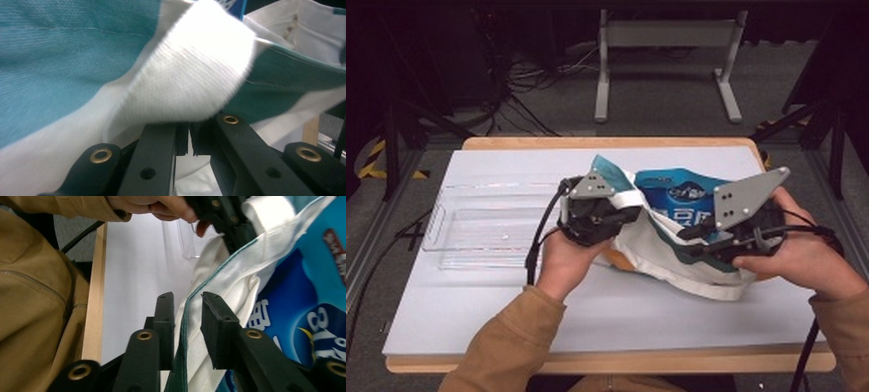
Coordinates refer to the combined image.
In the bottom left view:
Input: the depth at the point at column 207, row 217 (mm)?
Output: 154 millimeters.
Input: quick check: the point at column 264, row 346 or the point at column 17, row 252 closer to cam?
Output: The point at column 264, row 346.
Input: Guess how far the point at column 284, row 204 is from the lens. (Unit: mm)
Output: 144 millimeters.
